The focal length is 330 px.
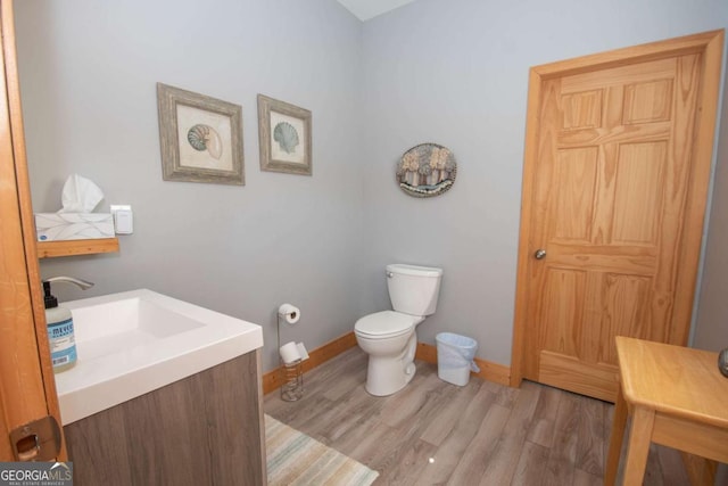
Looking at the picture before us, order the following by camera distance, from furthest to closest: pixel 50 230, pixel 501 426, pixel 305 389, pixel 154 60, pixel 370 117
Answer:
pixel 370 117
pixel 305 389
pixel 501 426
pixel 154 60
pixel 50 230

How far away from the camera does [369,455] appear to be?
1599 millimetres

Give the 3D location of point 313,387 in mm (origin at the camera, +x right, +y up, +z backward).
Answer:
(-336, -958, -2176)

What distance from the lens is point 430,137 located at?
235cm

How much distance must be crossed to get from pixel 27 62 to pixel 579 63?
251 centimetres

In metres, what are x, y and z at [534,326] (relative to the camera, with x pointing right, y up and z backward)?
(1.14, -0.56, -2.19)

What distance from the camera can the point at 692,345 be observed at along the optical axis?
5.51 ft

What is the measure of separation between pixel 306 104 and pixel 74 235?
1.49 metres

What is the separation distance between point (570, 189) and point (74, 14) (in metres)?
2.54

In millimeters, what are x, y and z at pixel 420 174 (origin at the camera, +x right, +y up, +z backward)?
(413, 500, -2404)

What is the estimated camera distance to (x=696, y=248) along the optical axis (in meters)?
1.63

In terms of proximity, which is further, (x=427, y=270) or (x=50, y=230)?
(x=427, y=270)

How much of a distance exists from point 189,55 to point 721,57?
252 centimetres

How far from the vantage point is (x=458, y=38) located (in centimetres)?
218

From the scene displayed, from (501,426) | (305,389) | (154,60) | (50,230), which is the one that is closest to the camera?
(50,230)

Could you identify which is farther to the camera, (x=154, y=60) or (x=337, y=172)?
(x=337, y=172)

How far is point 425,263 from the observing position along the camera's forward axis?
2.47 m

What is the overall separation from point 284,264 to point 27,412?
171cm

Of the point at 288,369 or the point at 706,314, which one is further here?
the point at 288,369

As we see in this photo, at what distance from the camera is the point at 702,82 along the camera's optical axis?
159cm

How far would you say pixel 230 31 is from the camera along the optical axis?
5.68ft

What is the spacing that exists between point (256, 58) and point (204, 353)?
170 centimetres

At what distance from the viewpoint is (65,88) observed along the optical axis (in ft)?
4.09
